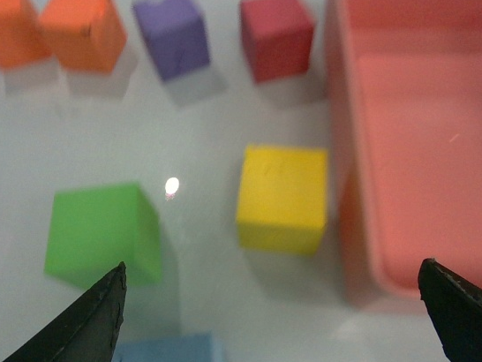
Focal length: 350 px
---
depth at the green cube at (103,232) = 234 millimetres.
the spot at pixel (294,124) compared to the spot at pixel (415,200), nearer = The spot at pixel (415,200).
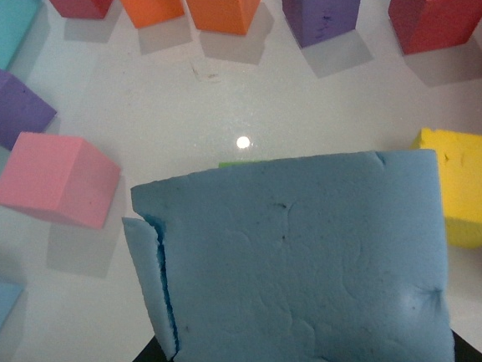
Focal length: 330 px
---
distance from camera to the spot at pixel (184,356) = 64 millimetres.
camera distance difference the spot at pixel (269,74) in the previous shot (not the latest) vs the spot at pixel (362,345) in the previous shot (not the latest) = 118 millimetres.
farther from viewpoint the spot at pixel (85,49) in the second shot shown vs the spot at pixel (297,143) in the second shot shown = The spot at pixel (85,49) in the second shot shown.
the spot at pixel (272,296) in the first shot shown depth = 273 millimetres.
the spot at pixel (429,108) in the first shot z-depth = 357 millimetres.
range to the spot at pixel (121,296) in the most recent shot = 282 millimetres.
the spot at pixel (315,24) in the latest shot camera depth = 326 millimetres.
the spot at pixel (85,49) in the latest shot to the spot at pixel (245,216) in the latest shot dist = 417 millimetres.
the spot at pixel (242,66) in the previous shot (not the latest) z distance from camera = 398 millimetres.
